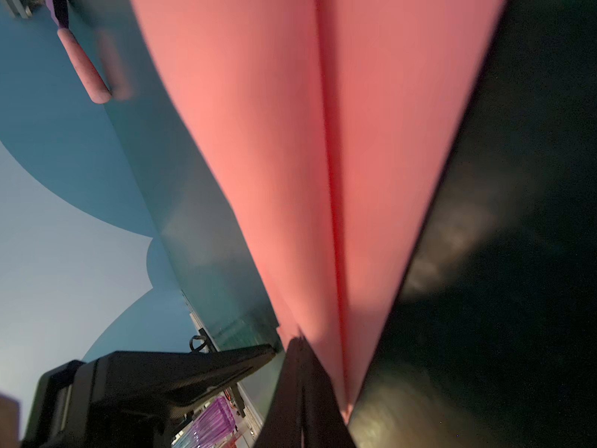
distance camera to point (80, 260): 61.0 cm
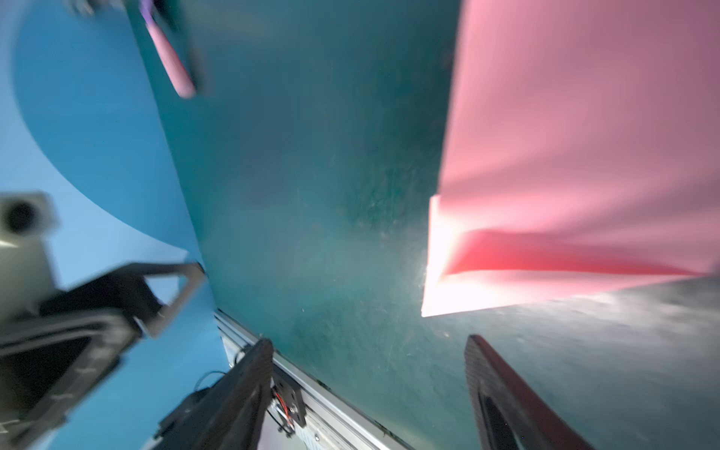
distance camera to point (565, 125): 10.7 cm
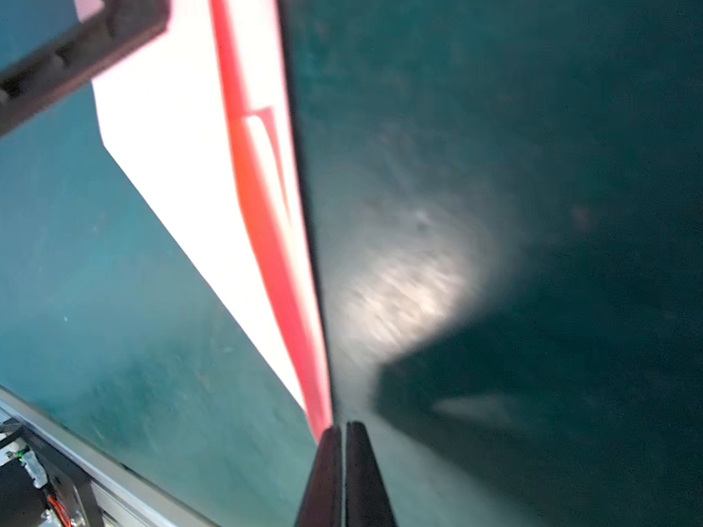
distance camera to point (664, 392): 6.9 cm
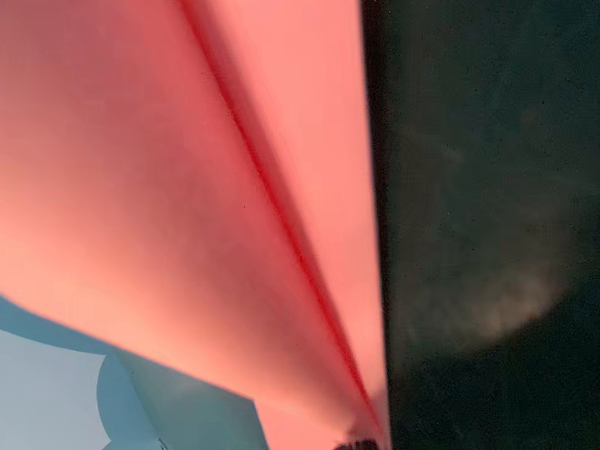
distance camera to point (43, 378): 68.7 cm
